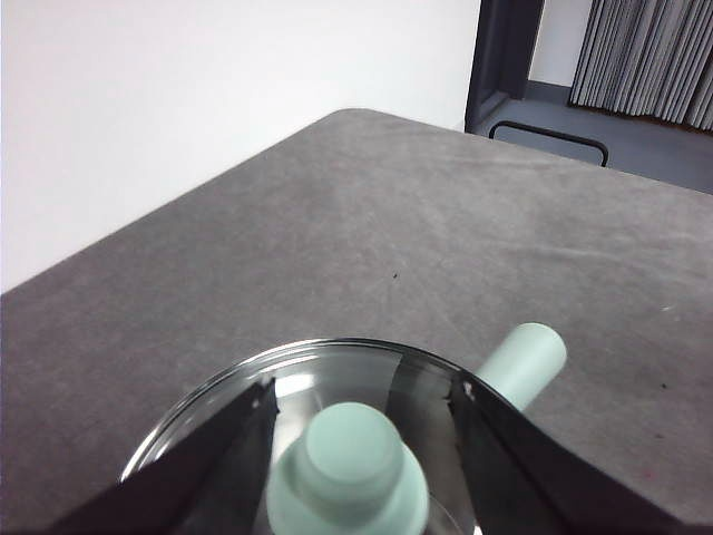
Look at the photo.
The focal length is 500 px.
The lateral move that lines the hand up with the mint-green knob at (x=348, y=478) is 0.6 cm left.
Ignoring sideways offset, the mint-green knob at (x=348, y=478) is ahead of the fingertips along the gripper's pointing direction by 0.5 cm.
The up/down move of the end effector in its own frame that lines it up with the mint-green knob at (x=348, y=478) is 3.2 cm down.
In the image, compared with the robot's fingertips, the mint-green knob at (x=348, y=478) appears lower.
